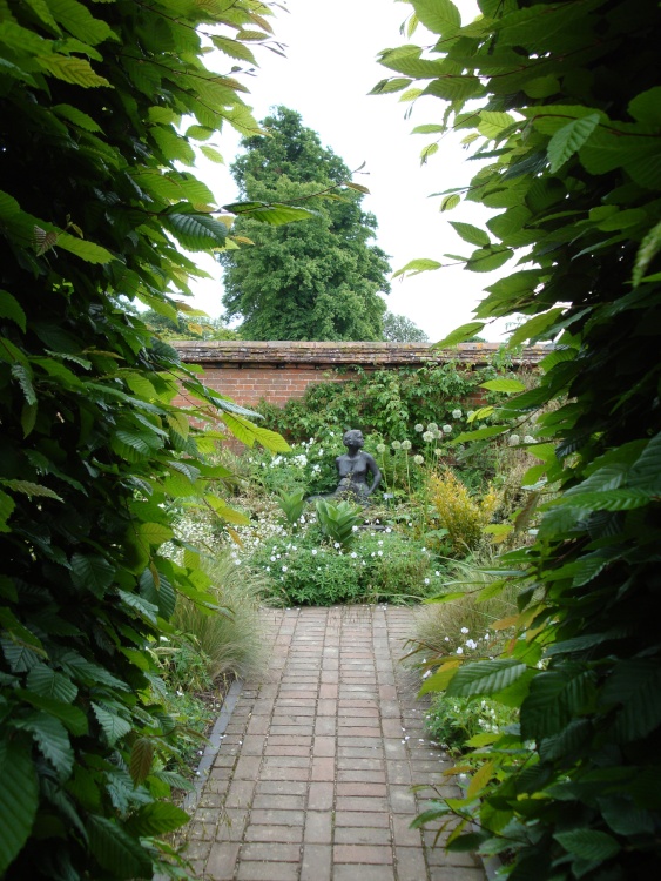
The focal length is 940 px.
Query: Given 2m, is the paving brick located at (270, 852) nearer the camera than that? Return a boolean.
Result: False
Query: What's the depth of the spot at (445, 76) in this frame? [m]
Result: 2.66
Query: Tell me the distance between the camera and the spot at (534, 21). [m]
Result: 2.57
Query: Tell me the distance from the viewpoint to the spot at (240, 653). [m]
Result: 4.39
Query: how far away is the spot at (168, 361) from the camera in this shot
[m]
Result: 2.90
